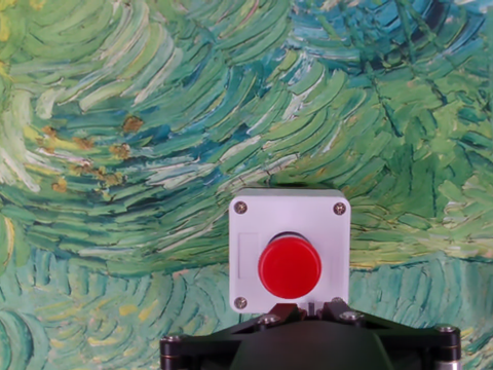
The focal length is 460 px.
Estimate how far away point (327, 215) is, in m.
0.28
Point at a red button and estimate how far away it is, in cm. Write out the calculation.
Position in the image: (290, 260)
Edge pixels: (267, 289), (311, 245)
Span in pixels = sqrt((311 - 267)**2 + (289 - 245)**2) = 62 px
Physical span ~ 3.4 cm
Distance from the camera = focal length * physical span / span in pixels = 460 * 3.4 / 62 = 25.2 cm
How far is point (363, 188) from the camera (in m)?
0.34
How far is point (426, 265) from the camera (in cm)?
35.1
